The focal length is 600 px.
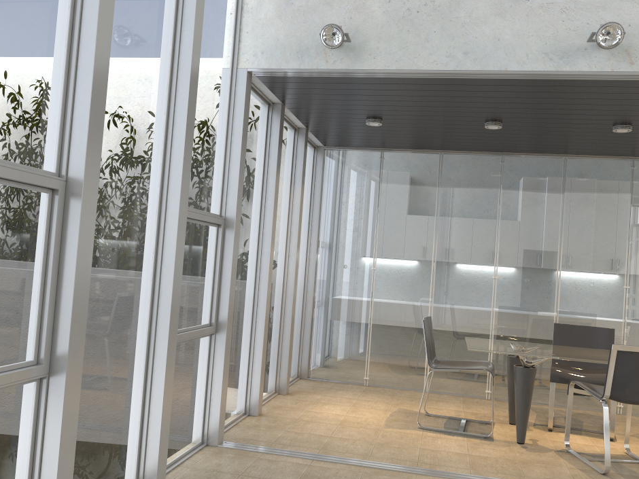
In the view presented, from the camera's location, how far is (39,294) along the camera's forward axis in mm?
2472

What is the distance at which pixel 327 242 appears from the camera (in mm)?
6995

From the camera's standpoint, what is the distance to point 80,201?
252cm

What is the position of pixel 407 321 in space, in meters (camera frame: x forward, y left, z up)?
(6.74, -0.99, -0.92)

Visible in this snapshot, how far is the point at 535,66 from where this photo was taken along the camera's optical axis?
3934 millimetres

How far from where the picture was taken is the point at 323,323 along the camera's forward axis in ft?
22.8

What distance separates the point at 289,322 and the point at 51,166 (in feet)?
12.5

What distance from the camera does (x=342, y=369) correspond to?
685 cm

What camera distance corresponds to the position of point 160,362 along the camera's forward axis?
3.39 m

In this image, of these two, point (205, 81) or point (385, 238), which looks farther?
point (385, 238)

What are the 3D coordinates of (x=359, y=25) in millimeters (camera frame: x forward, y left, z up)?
(4200, -277, 1491)

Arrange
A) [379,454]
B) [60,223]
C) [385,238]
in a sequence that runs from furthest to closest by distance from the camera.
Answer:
[385,238]
[379,454]
[60,223]

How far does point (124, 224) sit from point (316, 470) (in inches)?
79.4

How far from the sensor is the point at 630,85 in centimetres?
405

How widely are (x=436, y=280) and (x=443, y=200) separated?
0.90 meters

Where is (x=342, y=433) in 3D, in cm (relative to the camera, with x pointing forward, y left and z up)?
(480, -19, -155)

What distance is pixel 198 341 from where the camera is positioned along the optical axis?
13.4 ft

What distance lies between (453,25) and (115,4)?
88.1 inches

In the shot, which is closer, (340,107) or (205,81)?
(205,81)

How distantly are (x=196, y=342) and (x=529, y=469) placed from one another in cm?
249

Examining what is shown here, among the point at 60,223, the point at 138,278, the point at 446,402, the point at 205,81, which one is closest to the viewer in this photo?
the point at 60,223

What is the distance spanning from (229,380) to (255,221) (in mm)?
1327

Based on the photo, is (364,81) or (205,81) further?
(364,81)
